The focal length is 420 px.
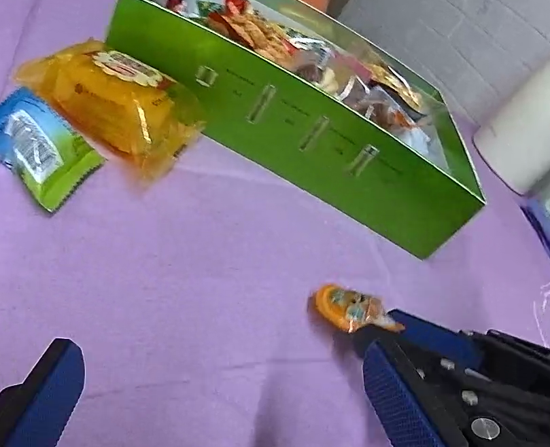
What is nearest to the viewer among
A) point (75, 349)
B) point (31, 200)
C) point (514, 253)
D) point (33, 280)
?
point (75, 349)

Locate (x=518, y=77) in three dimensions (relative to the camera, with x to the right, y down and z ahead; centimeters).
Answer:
(45.8, -26.8, 64.9)

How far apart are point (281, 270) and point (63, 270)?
114 millimetres

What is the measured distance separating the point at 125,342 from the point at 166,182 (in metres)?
0.099

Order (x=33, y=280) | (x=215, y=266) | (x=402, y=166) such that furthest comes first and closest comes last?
(x=402, y=166) → (x=215, y=266) → (x=33, y=280)

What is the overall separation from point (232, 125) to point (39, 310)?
0.167 m

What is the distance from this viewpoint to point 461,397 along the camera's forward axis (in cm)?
13.8

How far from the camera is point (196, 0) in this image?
0.391 m

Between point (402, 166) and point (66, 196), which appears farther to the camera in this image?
point (402, 166)

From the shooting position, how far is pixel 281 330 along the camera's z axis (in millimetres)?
201

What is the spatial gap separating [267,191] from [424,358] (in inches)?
5.66

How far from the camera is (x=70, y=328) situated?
147mm

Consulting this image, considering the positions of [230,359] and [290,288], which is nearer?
[230,359]

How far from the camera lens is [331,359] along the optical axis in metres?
0.205

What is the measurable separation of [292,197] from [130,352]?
0.154 meters

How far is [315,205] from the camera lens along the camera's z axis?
0.925 ft

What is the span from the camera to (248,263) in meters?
0.218

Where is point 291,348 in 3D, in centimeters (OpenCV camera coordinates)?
(0.9, 6.0, 19.7)

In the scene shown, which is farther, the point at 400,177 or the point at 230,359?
the point at 400,177

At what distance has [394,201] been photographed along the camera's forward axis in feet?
0.912

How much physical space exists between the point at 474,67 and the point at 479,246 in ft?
1.717

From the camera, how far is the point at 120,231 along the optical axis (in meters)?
0.189

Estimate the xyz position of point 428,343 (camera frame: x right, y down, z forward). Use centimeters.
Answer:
(8.1, 6.1, 20.2)
